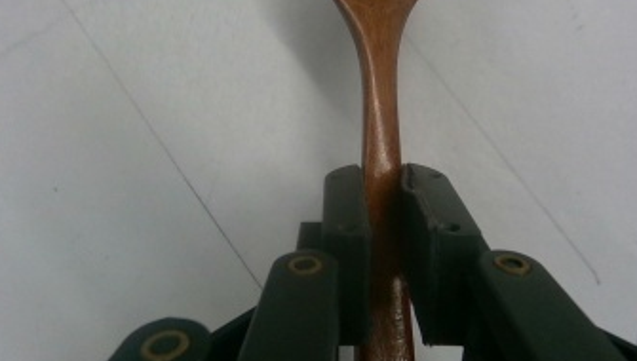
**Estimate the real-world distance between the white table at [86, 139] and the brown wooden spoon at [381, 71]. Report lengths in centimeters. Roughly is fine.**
11 cm

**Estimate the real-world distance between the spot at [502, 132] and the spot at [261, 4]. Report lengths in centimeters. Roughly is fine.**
10 cm

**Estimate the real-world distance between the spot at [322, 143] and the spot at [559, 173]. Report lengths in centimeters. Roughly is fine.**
9 cm

